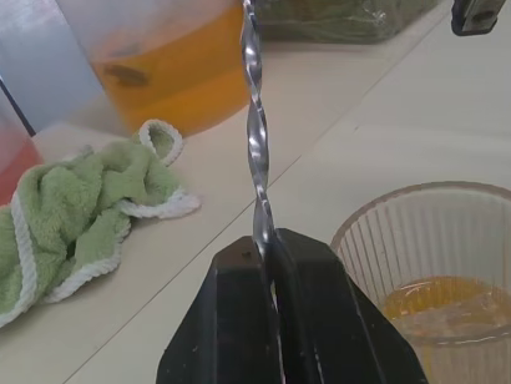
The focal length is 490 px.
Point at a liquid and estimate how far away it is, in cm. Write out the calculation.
Position in the image: (176, 74)
Opposite edges: (158, 20), (210, 125)
Size in the image = √((210 - 158)² + (125 - 20)²) = 117 px
Real size ≈ 10.6 cm
Distance from the camera = focal length × real size / size in the image = 490 × 10.6 / 117 = 44.4 cm
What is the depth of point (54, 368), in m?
0.30
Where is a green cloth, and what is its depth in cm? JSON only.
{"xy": [49, 242], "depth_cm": 34.2}
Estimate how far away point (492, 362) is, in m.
0.13
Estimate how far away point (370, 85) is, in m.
0.44
